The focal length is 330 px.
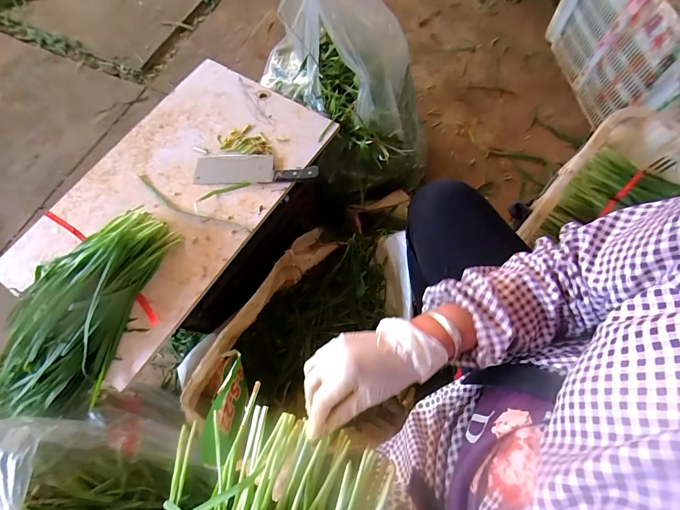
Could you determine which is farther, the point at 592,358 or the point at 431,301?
the point at 431,301

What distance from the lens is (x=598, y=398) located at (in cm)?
22.5

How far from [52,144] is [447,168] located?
1504 mm

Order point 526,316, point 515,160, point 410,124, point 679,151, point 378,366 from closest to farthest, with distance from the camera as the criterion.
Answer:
point 378,366
point 526,316
point 679,151
point 410,124
point 515,160

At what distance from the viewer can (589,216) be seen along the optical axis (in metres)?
0.754

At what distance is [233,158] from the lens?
731mm

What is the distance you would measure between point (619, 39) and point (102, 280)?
1493mm

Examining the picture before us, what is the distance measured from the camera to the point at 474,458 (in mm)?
325

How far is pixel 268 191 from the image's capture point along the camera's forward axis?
2.285 feet

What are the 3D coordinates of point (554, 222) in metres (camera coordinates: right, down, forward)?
(0.485, -0.074, 0.743)

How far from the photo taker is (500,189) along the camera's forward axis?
1061mm

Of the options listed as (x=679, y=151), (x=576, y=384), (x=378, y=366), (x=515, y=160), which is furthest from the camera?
(x=515, y=160)

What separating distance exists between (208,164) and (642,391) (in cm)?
77.3

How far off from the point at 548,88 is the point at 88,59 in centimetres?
195.9

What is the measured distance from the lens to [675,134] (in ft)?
2.239

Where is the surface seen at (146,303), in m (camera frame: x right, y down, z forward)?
(-0.366, 0.091, 0.622)

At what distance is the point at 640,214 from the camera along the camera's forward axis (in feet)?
1.086

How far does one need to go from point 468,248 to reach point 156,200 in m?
0.641

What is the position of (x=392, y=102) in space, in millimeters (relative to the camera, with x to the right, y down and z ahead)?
(129, -374, 805)

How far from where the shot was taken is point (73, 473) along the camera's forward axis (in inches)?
20.71

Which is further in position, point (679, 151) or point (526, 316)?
point (679, 151)

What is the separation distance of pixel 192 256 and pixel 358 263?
429mm

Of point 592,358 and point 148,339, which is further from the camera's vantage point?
point 148,339
